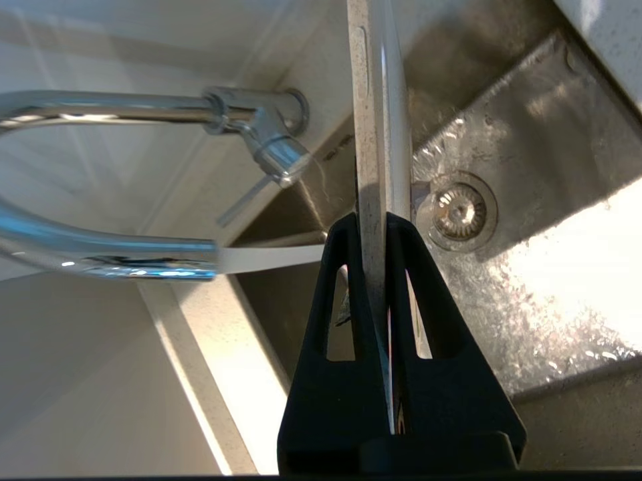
**Question:** By how much does the camera's distance to point (69, 401) exceed its distance to point (620, 216)?
**Answer:** around 0.192 metres

**Question:** Which is farther out, point (536, 345) or point (33, 178)?
**Answer:** point (536, 345)

**Question:** How far from the camera would you say point (274, 160) is?
**Answer:** around 0.428 metres

**Question:** hey which is further back, point (31, 307) or point (493, 124)
**Answer:** point (31, 307)

